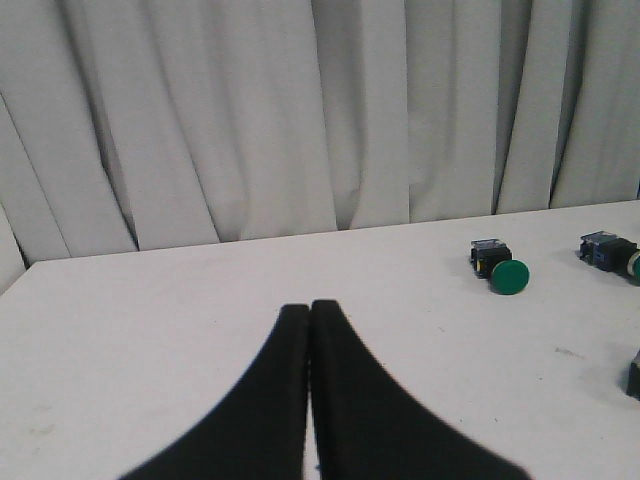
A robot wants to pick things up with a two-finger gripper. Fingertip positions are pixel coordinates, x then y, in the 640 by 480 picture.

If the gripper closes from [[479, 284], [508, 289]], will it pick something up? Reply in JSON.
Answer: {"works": false, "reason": "finger_hits_object"}

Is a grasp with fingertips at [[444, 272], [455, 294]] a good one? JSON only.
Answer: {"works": false, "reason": "misses"}

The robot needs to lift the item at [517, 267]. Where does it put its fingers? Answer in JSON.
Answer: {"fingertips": [[484, 285], [533, 287]]}

